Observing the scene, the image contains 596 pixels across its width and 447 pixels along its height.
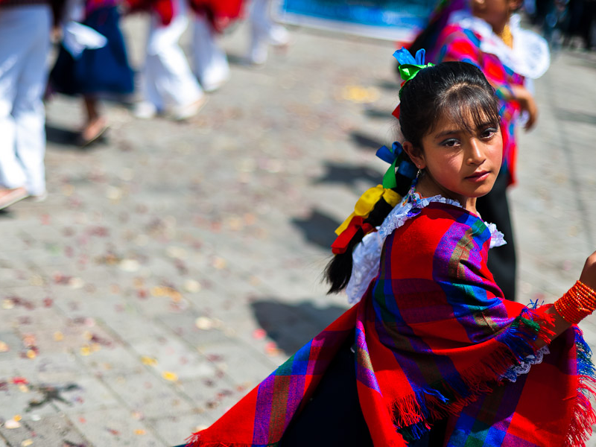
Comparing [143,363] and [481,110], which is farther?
[143,363]

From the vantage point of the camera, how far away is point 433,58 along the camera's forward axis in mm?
6357

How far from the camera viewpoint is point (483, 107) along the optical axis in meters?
3.45

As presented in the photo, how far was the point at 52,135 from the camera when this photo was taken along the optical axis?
12.4 m

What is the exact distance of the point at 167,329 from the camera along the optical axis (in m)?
6.89

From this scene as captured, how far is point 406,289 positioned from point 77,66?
804 cm

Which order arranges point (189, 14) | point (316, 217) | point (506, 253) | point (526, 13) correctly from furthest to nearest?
point (526, 13), point (189, 14), point (316, 217), point (506, 253)

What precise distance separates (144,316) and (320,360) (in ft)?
10.8

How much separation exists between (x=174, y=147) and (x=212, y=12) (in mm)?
3419

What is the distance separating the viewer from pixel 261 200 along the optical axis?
1070 cm

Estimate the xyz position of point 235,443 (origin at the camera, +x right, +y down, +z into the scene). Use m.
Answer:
(-0.18, 0.65, 3.92)

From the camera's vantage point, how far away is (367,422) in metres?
3.53

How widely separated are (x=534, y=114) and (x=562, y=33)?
2514 cm

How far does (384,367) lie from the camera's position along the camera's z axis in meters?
3.61

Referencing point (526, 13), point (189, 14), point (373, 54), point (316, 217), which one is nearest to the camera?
point (316, 217)

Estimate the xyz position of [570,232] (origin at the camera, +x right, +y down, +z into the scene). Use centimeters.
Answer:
(214, 7, 1040)

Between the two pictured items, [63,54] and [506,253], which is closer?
[506,253]

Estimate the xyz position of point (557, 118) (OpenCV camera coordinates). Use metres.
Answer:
(3.49, -1.42, 17.77)

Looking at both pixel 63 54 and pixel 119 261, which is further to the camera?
pixel 63 54

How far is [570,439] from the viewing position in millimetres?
3401

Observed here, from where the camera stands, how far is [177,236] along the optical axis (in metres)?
9.13

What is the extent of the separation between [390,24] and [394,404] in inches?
973

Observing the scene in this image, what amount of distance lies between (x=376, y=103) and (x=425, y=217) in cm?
1444
